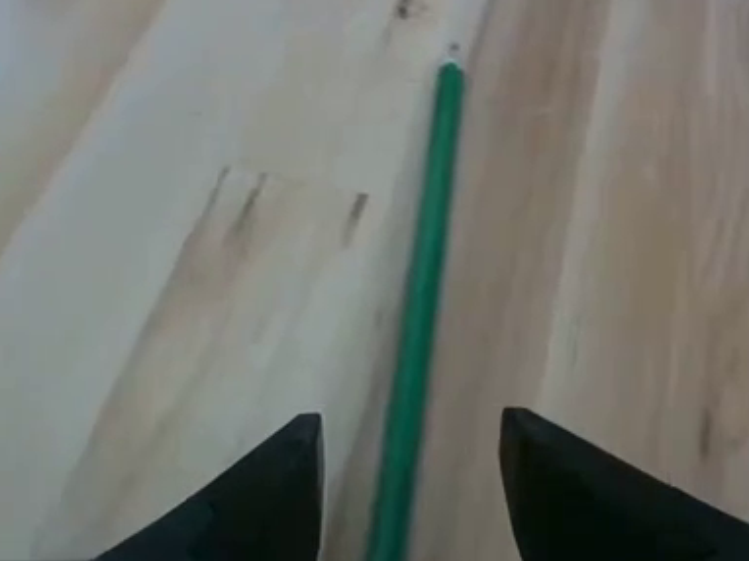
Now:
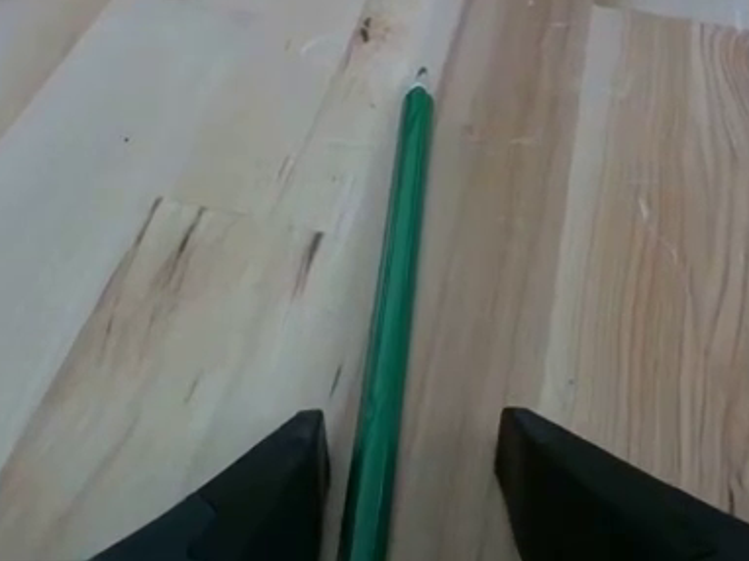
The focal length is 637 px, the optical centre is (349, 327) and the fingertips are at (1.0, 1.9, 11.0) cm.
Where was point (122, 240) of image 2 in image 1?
[197, 204]
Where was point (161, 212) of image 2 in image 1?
[229, 180]
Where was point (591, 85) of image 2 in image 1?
[609, 55]
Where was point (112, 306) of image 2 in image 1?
[191, 266]
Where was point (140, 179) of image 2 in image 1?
[209, 150]
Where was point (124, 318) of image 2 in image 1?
[201, 276]
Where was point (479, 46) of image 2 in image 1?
[504, 26]
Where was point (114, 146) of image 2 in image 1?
[188, 119]
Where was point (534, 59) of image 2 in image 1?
[558, 32]
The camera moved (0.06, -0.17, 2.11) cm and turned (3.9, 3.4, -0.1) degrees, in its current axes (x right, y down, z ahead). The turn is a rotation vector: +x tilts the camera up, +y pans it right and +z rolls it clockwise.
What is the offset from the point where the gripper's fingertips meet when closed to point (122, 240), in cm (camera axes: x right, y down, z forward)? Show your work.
Same point in image 1: (197, 204)
Lens distortion: small
With the camera's turn undone = (197, 204) rotated by (-3.9, -3.4, 0.1) degrees = (158, 247)
Shift in x = 158 - 122 = 36 px
Pixels from centre = 158 - 349 = -191 px
Depth = (focal length · move right - pixels from centre · move ahead) / shift = (637 · 0.06 - (-191) · 2.11) / 36 = (38.22 - (-403.01)) / 36 = 441.23 / 36 = 12.3 cm
Right of the camera = (x - centre x) · depth / focal length = (122 - 349) · 12.3 / 637 = -4.4 cm
Down from the camera = (y - centre y) · depth / focal length = (240 - 327) · 12.3 / 637 = -1.7 cm
Offset = (right, down, depth) - fingertips = (-4.4, -1.7, 12.3) - (1.0, 1.9, 11.0) = (-5.4, -3.6, 1.3) cm
Between the fingers? no
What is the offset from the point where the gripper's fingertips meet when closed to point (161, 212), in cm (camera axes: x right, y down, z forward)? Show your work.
Same point in image 1: (229, 180)
Lens distortion: small
With the camera's turn undone = (229, 180) rotated by (-3.9, -3.4, 0.1) degrees = (191, 223)
Shift in x = 191 - 161 = 30 px
Pixels from centre = 191 - 349 = -158 px
Depth = (focal length · move right - pixels from centre · move ahead) / shift = (637 · 0.06 - (-158) · 2.11) / 30 = (38.22 - (-333.38)) / 30 = 371.6 / 30 = 12.4 cm
Right of the camera = (x - centre x) · depth / focal length = (161 - 349) · 12.4 / 637 = -3.7 cm
Down from the camera = (y - centre y) · depth / focal length = (212 - 327) · 12.4 / 637 = -2.2 cm
Offset = (right, down, depth) - fingertips = (-3.7, -2.2, 12.4) - (1.0, 1.9, 11.0) = (-4.7, -4.1, 1.4) cm
Between the fingers? no
